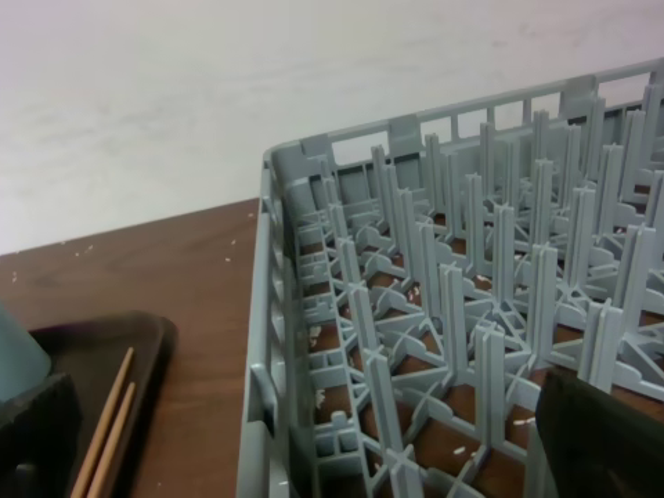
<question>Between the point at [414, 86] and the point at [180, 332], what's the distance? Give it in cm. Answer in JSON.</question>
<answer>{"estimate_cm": 39.6}</answer>
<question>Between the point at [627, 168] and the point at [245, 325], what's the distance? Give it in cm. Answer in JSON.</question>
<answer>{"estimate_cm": 37.5}</answer>
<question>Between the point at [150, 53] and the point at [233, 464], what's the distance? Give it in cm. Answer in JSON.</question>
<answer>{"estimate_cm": 45.7}</answer>
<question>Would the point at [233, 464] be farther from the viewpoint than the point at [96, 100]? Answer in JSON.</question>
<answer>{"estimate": false}</answer>
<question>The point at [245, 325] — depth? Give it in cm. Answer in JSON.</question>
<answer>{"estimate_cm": 38.4}</answer>
